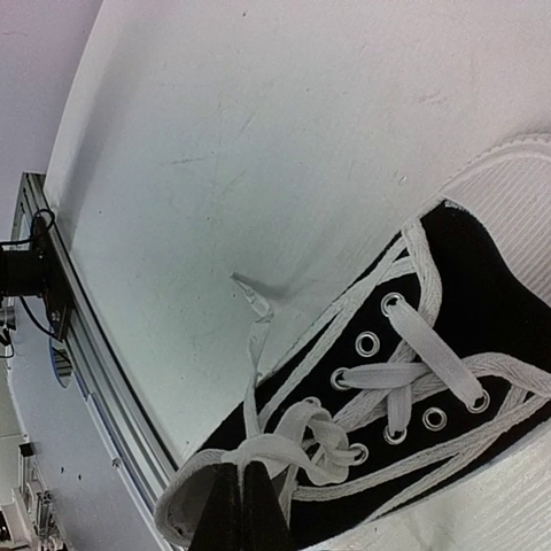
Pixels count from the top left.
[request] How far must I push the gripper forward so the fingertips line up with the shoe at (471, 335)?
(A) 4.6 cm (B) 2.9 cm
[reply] (B) 2.9 cm
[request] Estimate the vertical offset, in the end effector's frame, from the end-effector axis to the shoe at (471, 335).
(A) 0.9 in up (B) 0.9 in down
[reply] (A) 0.9 in up
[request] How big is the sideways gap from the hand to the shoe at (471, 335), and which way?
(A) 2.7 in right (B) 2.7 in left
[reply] (A) 2.7 in right
